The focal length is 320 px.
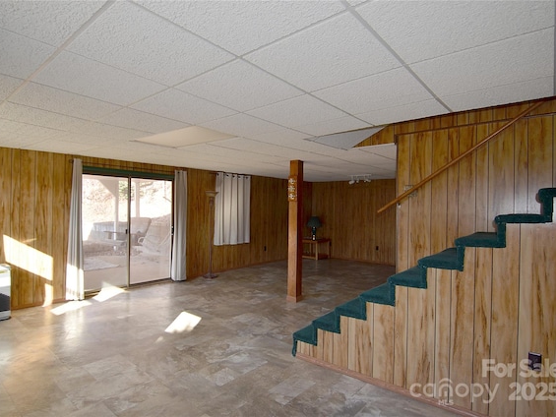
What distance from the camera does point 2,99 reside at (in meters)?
2.39

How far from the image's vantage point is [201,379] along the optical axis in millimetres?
2861

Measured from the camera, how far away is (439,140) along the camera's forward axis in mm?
3331

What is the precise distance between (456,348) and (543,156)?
5.86 ft

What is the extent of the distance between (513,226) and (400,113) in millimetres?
1254

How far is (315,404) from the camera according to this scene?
255cm

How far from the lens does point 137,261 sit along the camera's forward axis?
27.2ft

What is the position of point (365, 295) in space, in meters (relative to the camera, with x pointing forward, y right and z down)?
(2.99, 0.81, 0.81)

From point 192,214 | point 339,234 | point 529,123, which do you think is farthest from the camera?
point 339,234

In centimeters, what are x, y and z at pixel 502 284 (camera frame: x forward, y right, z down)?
(247, 170, 58)

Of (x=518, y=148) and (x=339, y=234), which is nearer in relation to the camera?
(x=518, y=148)

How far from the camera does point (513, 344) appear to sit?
2427 millimetres

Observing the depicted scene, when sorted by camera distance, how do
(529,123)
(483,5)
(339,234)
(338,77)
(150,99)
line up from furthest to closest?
1. (339,234)
2. (529,123)
3. (150,99)
4. (338,77)
5. (483,5)

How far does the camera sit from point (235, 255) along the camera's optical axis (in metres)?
8.08

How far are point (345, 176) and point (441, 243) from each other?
197 inches

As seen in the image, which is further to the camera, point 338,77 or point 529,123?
point 529,123

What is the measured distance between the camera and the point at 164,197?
7767 mm

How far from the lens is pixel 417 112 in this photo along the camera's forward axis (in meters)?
2.80

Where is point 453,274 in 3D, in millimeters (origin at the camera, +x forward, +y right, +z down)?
(2622, 1418, 539)

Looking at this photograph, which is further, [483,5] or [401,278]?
[401,278]

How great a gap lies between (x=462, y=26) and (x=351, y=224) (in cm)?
829

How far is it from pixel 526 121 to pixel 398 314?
6.68ft

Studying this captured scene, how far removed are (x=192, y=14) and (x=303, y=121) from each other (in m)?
1.81
